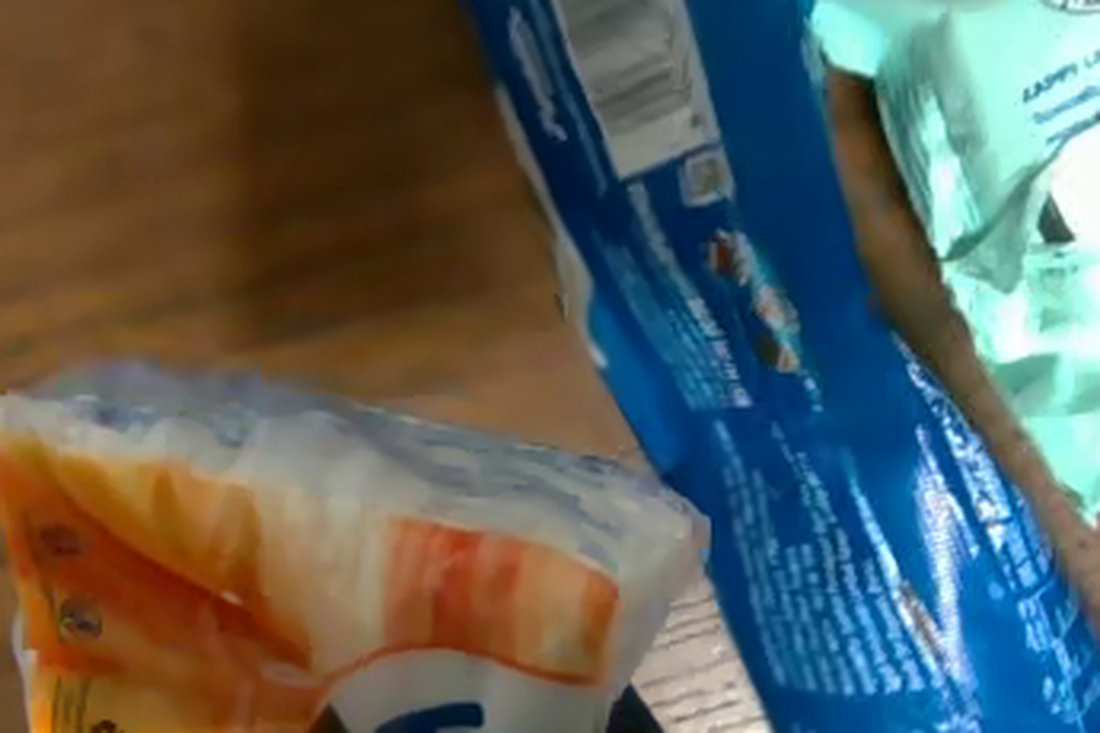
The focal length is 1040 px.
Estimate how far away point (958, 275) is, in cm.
14.1
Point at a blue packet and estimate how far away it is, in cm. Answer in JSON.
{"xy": [964, 721], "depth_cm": 14.3}
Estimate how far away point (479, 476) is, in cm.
8.6
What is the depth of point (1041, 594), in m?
0.14
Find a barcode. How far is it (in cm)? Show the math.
Position in the image: (616, 4)
Edge pixels: (568, 53), (683, 15)
Size in pixels = sqrt((683 - 568)**2 + (53 - 15)**2) = 121 px
Actual size ~ 1.6 cm
Depth = focal length * actual size / size in pixels = 1040 * 1.6 / 121 = 13.8 cm
